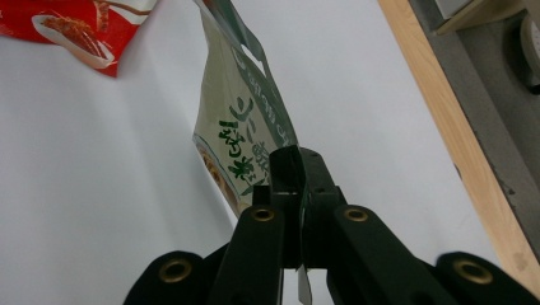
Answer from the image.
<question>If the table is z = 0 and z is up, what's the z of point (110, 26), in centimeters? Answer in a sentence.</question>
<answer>Relative to the table, the height of point (110, 26) is 1.9 cm.</answer>
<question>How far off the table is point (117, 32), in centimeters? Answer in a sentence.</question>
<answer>Measured up from the table, point (117, 32) is at 1.7 cm.</answer>
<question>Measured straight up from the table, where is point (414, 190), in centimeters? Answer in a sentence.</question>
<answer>Relative to the table, the height of point (414, 190) is 0.0 cm.</answer>
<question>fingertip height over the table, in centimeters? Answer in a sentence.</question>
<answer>The tool tip's height over the table is 17.4 cm.</answer>
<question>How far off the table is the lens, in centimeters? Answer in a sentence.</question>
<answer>The camera is 27.7 cm above the table.</answer>
